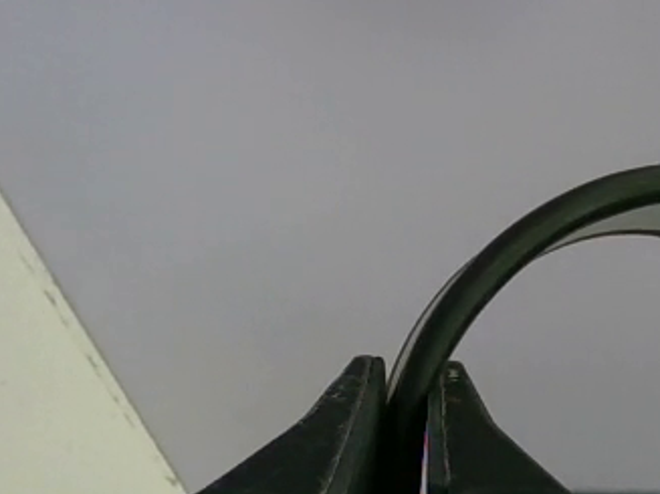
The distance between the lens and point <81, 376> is 78 centimeters.
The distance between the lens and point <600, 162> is 59 centimeters.
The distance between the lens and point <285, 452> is 10 centimeters.
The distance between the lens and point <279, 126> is 66 centimeters.
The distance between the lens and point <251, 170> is 68 centimeters.
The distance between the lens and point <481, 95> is 60 centimeters.
